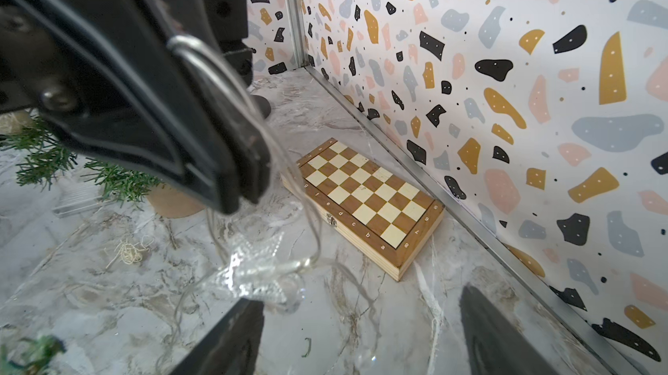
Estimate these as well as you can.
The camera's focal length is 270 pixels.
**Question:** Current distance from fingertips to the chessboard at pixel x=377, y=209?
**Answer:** ~297 mm

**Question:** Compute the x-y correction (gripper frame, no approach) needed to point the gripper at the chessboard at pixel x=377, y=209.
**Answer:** right by 19 mm and down by 159 mm

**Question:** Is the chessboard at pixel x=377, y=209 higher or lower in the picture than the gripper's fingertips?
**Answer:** higher

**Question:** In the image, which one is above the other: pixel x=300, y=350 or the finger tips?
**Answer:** the finger tips

